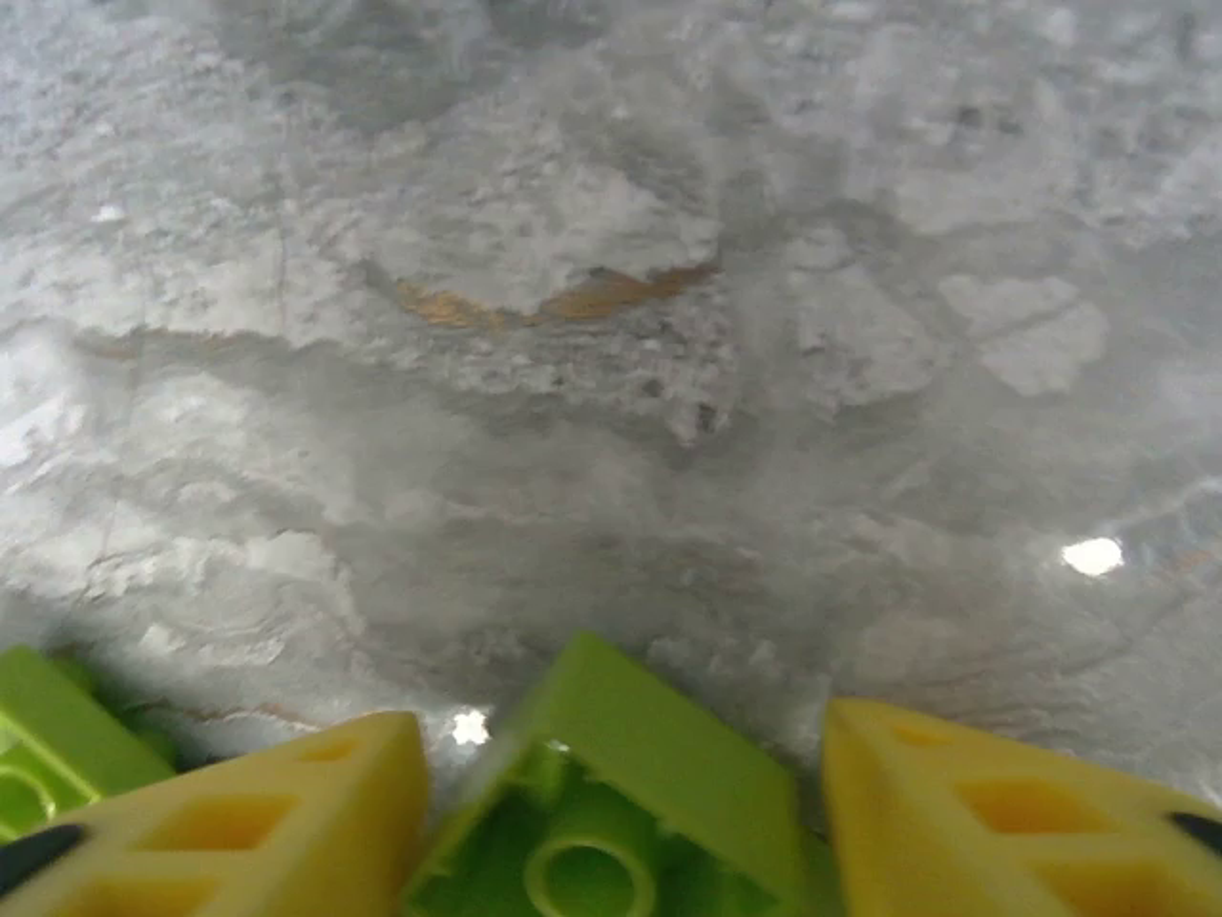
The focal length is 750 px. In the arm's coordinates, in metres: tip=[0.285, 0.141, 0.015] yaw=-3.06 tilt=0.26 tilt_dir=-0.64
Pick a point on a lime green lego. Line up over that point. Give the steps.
Lime green lego: at (613, 803)
Going straight down, the gripper lands at: (622, 741)
Gap right in the picture ≈ 0.001 m
Gap up in the picture ≈ 0.002 m
Picture right, in the arm's axes = (cos(yaw), sin(yaw)) = (cos(-3.06), sin(-3.06)) = (-0.997, -0.082)
Picture up, in the arm's axes = (-sin(yaw), cos(yaw)) = (0.082, -0.997)
Move = gap right * picture right + gap up * picture up = 0.001 * (-0.997, -0.082) + 0.002 * (0.082, -0.997) = (-0.001, -0.002) m
New position = tip + move = (0.285, 0.141) + (-0.001, -0.002) = (0.284, 0.139) m
Distance to move = sqrt((-0.001)^2 + (-0.002)^2) = 0.002 m
Lined up to begin with (within 0.02 m)? 0.002 < 0.02, so yes
